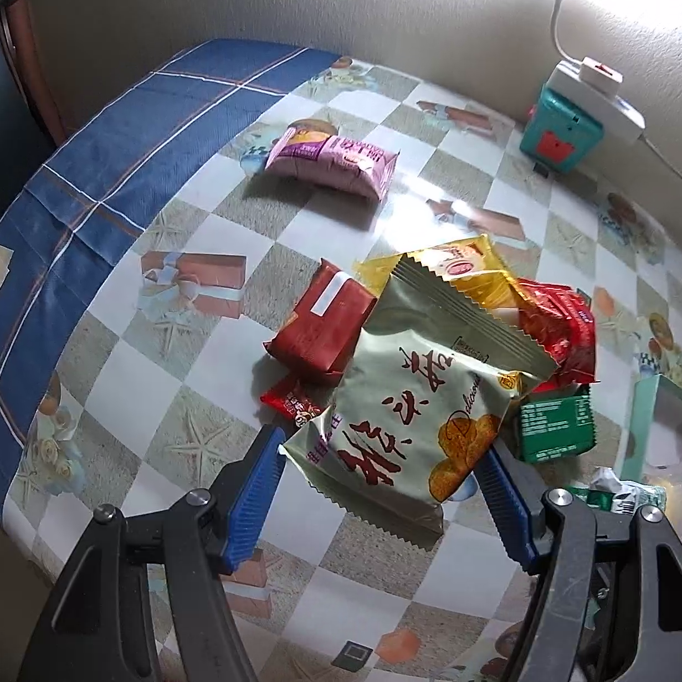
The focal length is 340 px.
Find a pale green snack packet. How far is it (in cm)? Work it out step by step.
Position in the image: (433, 378)
Endpoints: (349, 364), (482, 453)
Span in the image = √((482 − 349)² + (453 − 364)²) = 160 px
True span ≈ 5.0 cm
Depth = focal length × true span ÷ span in the image = 340 × 5.0 ÷ 160 = 10.6 cm
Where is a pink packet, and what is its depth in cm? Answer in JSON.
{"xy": [350, 165], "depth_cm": 23.1}
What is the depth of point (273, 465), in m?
0.104
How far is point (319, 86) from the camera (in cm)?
31.4
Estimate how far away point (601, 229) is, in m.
0.309
